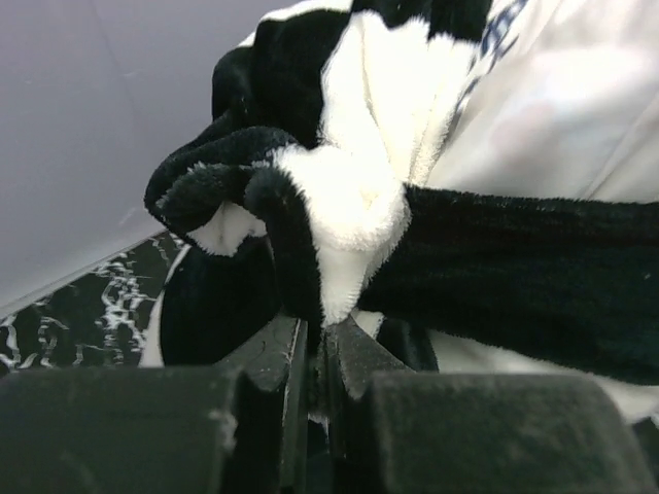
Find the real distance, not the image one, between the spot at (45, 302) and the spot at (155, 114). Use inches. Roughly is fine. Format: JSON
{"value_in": 12}

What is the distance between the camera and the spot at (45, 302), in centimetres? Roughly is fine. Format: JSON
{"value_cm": 56}

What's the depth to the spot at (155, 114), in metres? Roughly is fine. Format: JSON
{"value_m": 0.51}

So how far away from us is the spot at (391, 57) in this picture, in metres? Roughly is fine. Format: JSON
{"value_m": 0.15}

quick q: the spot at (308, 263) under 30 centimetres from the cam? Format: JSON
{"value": true}

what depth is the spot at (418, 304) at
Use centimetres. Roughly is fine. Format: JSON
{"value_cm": 15}

